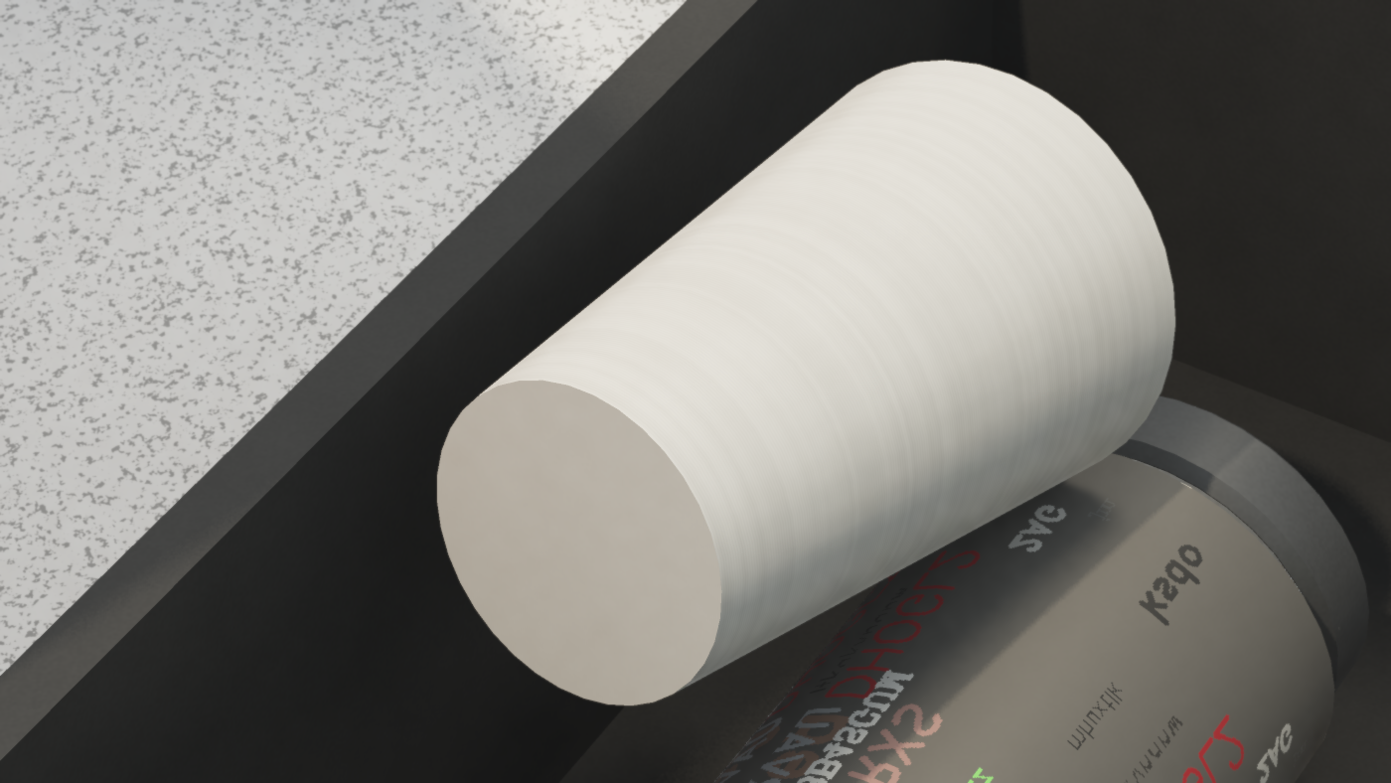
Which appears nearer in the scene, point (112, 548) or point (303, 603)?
point (303, 603)

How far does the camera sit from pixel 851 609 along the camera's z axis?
69.0 cm

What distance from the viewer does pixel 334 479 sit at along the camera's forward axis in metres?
0.562

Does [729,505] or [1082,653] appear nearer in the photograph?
[729,505]

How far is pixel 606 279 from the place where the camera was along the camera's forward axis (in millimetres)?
613

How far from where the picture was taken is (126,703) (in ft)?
1.756

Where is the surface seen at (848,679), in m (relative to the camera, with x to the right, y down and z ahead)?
(0.022, 0.042, 0.590)

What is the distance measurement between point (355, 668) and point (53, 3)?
28.0cm

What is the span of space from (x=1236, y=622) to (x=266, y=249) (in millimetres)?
240

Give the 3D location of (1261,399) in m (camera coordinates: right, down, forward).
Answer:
(0.102, 0.002, 0.725)

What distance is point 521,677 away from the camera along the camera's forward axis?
637mm

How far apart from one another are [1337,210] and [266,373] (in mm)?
198

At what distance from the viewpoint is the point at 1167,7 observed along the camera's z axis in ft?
2.237

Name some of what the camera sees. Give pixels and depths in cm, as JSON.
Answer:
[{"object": "cup", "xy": [813, 385], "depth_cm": 53.6}]

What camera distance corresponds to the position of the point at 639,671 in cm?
53.7

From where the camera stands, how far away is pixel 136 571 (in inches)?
21.15

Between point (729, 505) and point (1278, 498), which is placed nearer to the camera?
point (729, 505)

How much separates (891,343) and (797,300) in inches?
0.57
